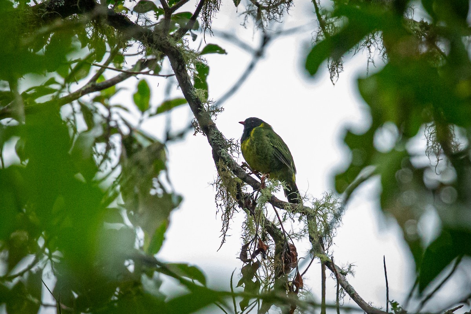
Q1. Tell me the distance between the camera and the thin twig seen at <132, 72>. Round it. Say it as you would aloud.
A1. ninety-seven centimetres

